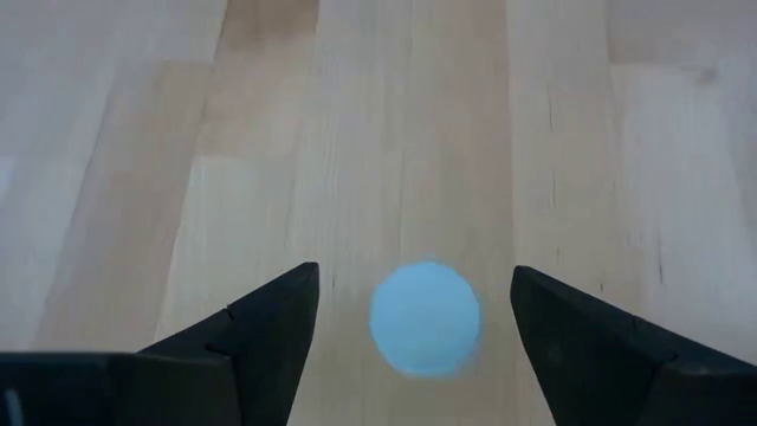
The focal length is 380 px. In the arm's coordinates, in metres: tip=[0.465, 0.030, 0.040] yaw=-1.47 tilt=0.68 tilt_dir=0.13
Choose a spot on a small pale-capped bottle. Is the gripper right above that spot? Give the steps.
Small pale-capped bottle: at (424, 320)
Going straight down, the gripper lands at: (417, 283)
Offset right in the picture ≈ 0.000 m
Offset up in the picture ≈ -0.011 m
Picture right, in the arm's axes = (cos(yaw), sin(yaw)) = (cos(-1.47), sin(-1.47)) = (0.101, -0.995)
Picture up, in the arm's axes = (-sin(yaw), cos(yaw)) = (0.995, 0.101)
Move = offset right × picture right + offset up × picture up = 0.000 × (0.101, -0.995) + (-0.011) × (0.995, 0.101) = (-0.011, -0.001) m
Target = tip + move = (0.465, 0.030) + (-0.011, -0.001) = (0.454, 0.029) m
Length of the move = √((-0.011)² + (-0.001)²) = 0.011 m
Lined up (within 0.02 m)? 0.011 < 0.02, so yes
